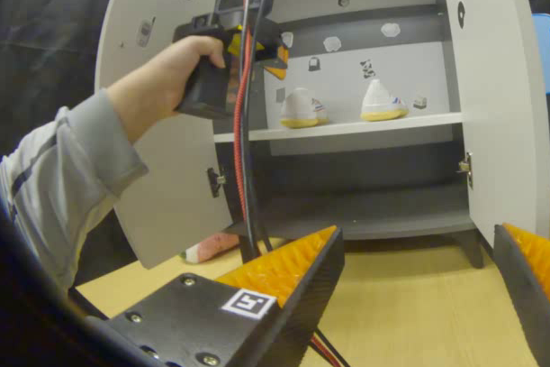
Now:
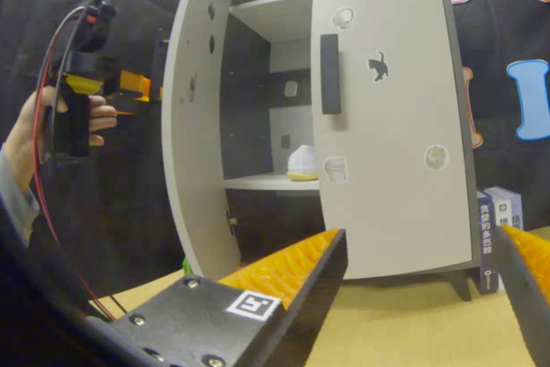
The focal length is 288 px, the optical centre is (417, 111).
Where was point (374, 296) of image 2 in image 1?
[379, 259]
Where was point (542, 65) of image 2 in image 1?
[548, 19]
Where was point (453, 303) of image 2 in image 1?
[464, 270]
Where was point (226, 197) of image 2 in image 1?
[215, 153]
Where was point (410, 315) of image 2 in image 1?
[418, 281]
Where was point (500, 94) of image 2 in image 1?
hidden
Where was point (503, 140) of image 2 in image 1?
hidden
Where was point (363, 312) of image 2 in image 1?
[365, 279]
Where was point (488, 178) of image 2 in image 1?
hidden
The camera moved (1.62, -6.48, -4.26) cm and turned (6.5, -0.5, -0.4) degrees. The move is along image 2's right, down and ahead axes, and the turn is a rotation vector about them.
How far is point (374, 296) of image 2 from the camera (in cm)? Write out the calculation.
Same point in image 1: (379, 259)
Lens distortion: too large to triangulate
Depth by eye: about 50.3 cm
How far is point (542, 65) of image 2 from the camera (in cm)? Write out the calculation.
Same point in image 1: (548, 19)
Lens distortion: too large to triangulate
Depth by eye: about 97.9 cm
